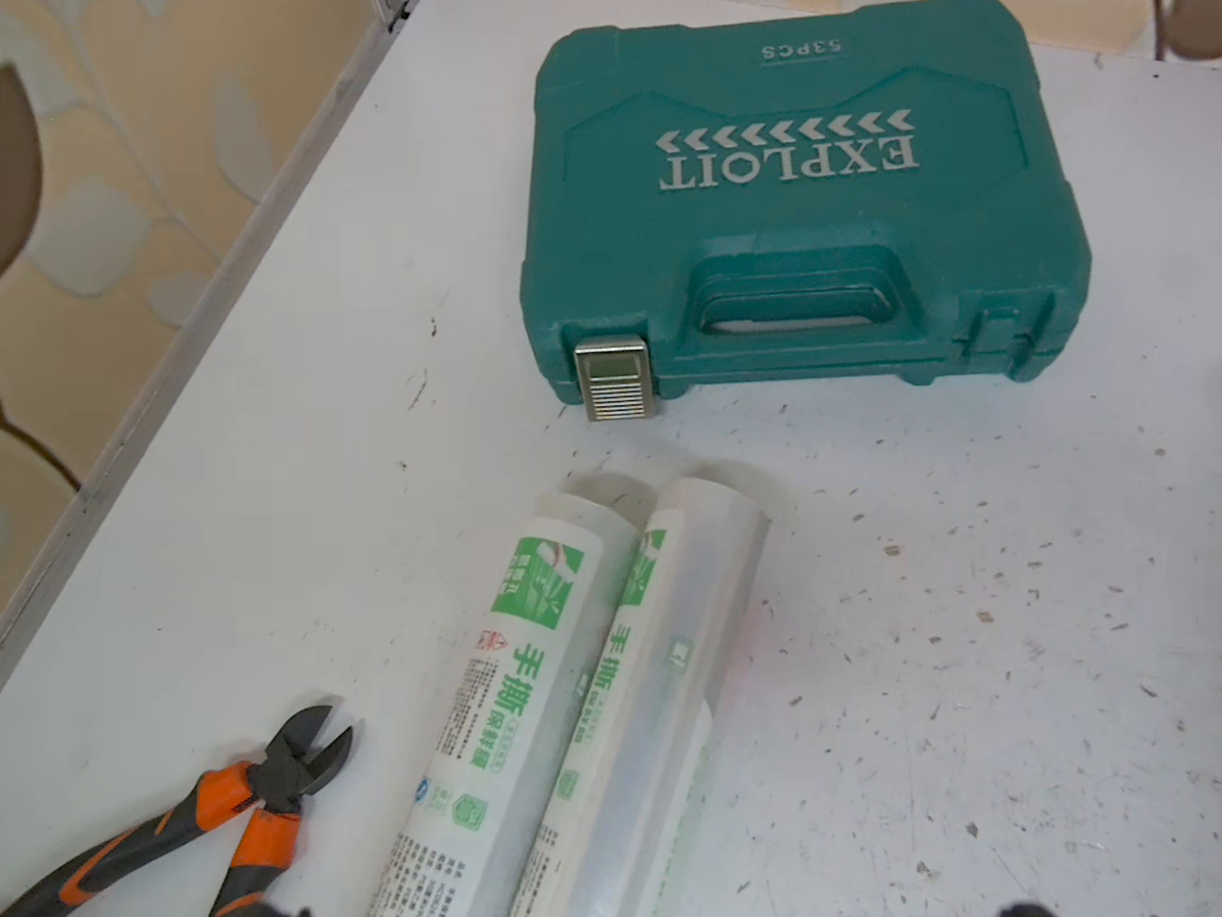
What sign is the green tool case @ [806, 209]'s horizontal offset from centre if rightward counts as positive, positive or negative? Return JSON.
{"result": "positive"}

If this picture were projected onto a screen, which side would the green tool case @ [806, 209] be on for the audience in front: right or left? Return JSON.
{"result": "right"}

